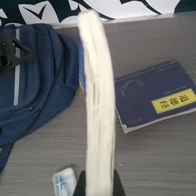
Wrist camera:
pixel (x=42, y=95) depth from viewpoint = 381 millimeters
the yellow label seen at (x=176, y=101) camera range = 369 millimeters
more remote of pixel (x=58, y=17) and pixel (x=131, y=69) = pixel (x=58, y=17)
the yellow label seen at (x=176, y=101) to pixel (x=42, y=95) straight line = 290 millimeters
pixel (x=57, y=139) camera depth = 404 millimeters
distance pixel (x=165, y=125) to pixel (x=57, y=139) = 243 millimeters
